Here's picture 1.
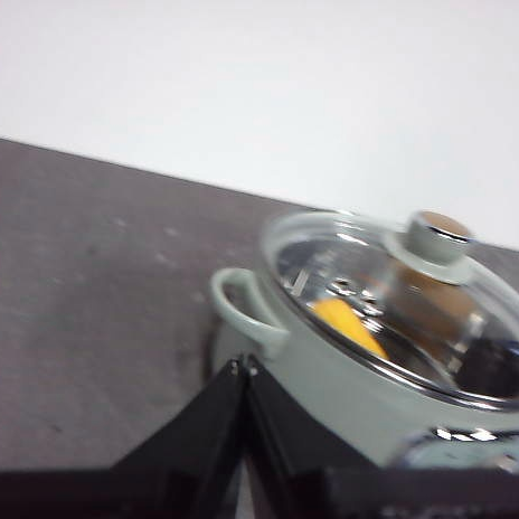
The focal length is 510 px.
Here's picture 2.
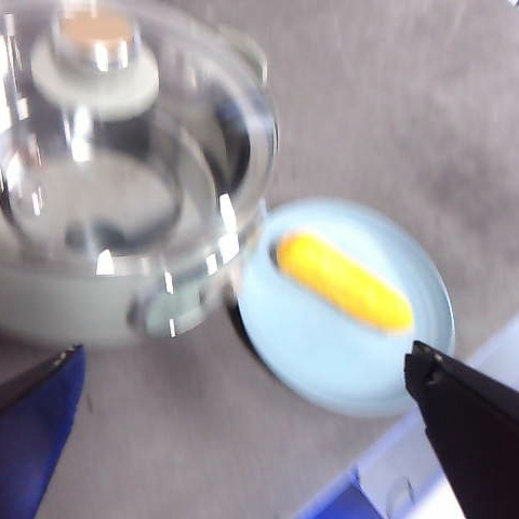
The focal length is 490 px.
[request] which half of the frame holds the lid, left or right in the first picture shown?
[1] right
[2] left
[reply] [1]
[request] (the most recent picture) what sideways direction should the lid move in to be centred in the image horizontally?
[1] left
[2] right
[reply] [2]
